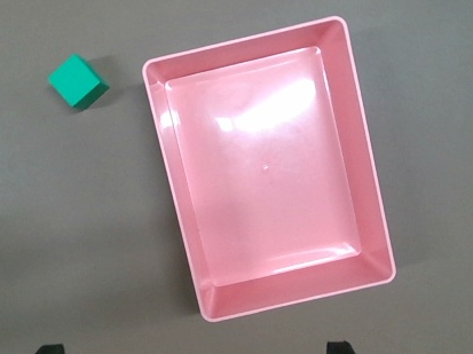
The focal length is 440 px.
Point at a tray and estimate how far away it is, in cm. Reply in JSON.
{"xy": [377, 233], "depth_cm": 56.3}
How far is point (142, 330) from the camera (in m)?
0.637
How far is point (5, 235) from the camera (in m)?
0.624
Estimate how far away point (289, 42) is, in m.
0.554
